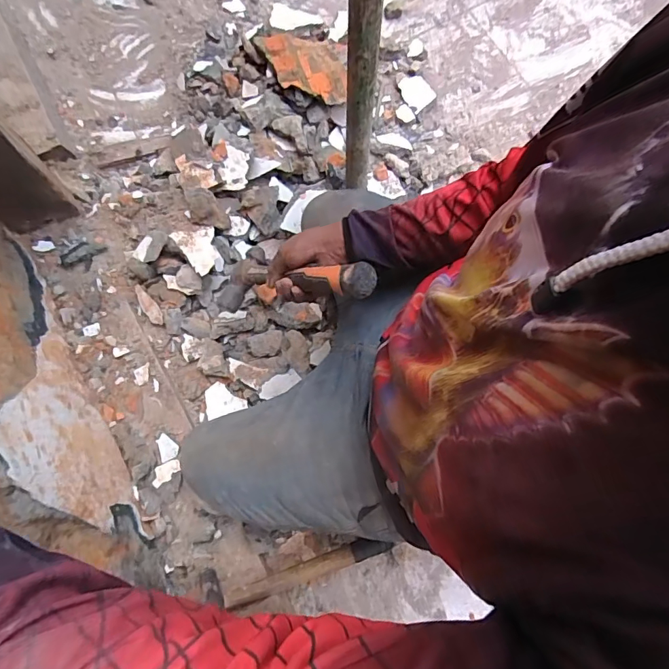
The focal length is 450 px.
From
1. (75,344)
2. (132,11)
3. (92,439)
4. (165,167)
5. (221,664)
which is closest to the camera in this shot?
(221,664)

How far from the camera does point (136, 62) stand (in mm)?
1015

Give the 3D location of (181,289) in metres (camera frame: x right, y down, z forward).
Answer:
(-0.277, -0.081, 0.820)

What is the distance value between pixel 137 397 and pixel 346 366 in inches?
15.68

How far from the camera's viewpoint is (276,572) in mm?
696

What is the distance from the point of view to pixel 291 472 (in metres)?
0.561

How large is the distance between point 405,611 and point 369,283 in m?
0.582

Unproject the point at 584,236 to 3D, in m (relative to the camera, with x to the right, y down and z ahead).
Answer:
(0.112, -0.044, 0.206)

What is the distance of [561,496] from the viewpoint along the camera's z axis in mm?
182

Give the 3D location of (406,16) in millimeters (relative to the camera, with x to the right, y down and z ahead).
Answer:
(161, -713, 1033)

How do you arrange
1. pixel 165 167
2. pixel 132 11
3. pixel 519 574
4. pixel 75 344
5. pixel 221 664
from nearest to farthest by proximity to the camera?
1. pixel 519 574
2. pixel 221 664
3. pixel 75 344
4. pixel 165 167
5. pixel 132 11

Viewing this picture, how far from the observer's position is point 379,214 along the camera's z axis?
0.524m

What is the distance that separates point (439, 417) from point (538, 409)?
0.270ft

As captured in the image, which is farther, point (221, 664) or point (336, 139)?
point (336, 139)

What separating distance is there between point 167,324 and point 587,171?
72.5cm

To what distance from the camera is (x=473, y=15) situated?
3.388 feet

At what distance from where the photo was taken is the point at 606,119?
0.245 meters

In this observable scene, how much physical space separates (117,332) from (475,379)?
71.4 centimetres

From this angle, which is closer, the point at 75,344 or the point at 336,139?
the point at 75,344

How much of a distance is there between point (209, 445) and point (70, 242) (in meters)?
0.496

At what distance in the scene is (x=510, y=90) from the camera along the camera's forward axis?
3.216 ft

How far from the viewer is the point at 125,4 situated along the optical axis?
1047 millimetres

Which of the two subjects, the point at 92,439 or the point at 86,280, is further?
the point at 86,280
